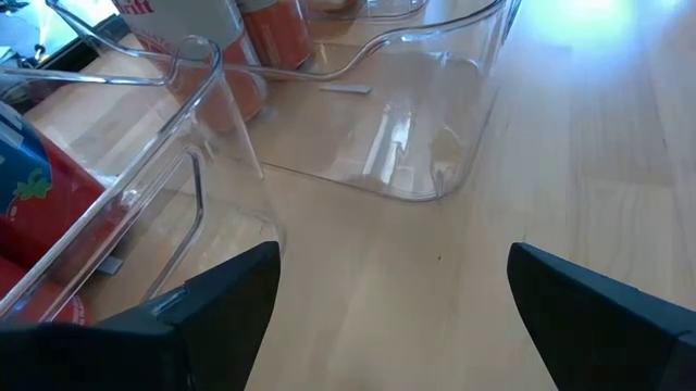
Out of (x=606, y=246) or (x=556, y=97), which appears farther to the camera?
(x=556, y=97)

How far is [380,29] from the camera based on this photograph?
32.1 cm

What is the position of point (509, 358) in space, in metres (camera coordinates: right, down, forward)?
(0.064, 0.064, 0.141)

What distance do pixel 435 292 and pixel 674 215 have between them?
11.9cm

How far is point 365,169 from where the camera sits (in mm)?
218

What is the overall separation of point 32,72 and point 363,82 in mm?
359

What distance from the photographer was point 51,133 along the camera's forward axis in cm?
31.5

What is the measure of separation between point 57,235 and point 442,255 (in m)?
0.192

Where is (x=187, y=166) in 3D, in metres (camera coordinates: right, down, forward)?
(-0.117, -0.024, 0.250)

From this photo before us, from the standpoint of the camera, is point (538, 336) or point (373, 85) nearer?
point (538, 336)

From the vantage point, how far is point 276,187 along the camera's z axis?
223 mm

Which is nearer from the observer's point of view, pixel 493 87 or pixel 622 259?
pixel 622 259

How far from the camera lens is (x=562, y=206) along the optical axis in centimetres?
17.8

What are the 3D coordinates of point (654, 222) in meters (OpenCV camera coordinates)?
(0.143, 0.011, 0.165)

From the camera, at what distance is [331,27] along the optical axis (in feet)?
1.114

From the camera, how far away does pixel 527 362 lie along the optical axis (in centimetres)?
13.9

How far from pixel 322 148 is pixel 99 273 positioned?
0.508 feet

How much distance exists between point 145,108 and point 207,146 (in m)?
0.101

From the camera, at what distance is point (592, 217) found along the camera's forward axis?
17.2 centimetres

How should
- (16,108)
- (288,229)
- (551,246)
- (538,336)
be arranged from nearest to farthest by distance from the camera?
(538,336)
(551,246)
(288,229)
(16,108)

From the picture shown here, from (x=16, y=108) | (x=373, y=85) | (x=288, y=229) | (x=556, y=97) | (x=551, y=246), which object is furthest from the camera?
(x=16, y=108)

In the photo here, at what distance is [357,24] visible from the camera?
0.334m
